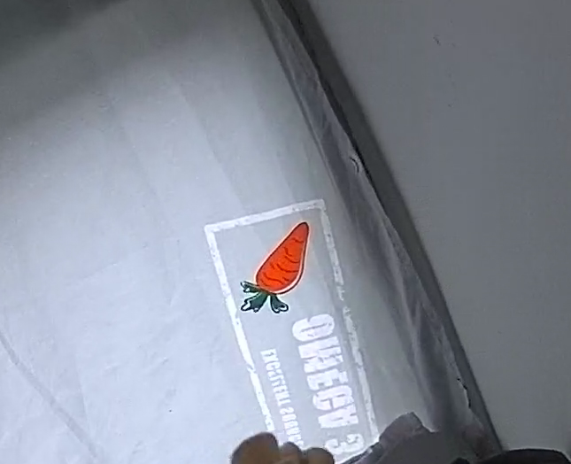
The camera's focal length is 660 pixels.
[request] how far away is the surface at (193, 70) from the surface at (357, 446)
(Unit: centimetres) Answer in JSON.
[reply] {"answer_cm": 31.5}
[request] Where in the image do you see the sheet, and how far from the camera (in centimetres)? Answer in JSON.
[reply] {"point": [19, 313], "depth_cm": 41.5}
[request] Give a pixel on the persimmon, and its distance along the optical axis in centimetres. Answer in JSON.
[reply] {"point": null, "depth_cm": null}
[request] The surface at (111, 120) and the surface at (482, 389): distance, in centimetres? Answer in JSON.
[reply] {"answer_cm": 30.4}
